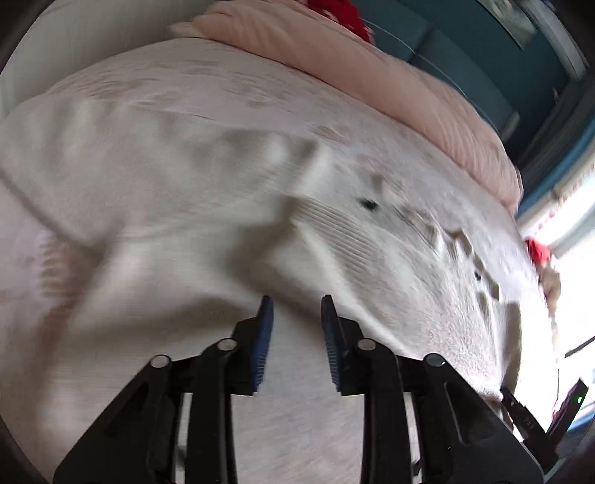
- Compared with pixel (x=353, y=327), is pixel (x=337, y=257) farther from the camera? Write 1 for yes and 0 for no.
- 1
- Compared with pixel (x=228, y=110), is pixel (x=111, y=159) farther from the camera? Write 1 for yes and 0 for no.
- 0
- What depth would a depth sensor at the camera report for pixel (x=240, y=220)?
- Roughly 166 millimetres from the viewpoint.
